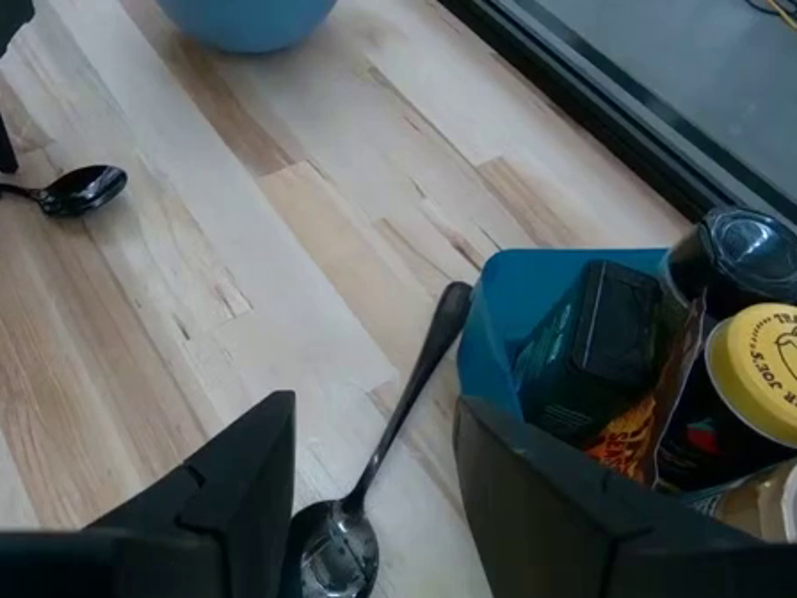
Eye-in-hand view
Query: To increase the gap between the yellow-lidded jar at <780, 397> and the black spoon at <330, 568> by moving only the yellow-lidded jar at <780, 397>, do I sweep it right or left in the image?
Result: Right.
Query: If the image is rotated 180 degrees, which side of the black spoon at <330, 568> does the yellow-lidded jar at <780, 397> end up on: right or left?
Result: Left.
